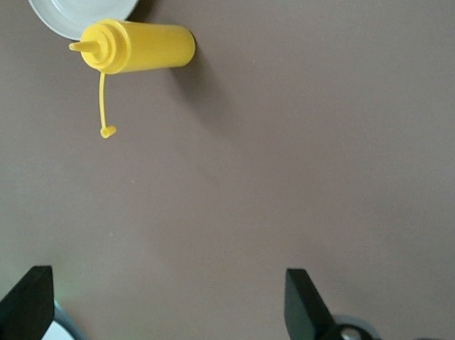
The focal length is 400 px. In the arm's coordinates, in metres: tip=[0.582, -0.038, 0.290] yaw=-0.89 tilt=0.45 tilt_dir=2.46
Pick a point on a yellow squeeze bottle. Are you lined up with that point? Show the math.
Yellow squeeze bottle: pixel (116, 47)
Spot straight below the gripper: (303, 137)
Offset right in the image ≈ -0.135 m
Offset up in the image ≈ 0.095 m
Image right, in the arm's axes = (cos(yaw), sin(yaw)) = (cos(-0.89), sin(-0.89)) = (0.629, -0.777)
Image up, in the arm's axes = (-sin(yaw), cos(yaw)) = (0.777, 0.629)
Move = offset right * image right + offset up * image up = -0.135 * (0.629, -0.777) + 0.095 * (0.777, 0.629) = (-0.011, 0.165) m
Target = tip + move = (0.582, -0.038) + (-0.011, 0.165) = (0.571, 0.127) m
Length of the move = sqrt((-0.011)^2 + 0.165^2) = 0.165 m
Lined up (within 0.02 m)? 0.165 >= 0.02, so no
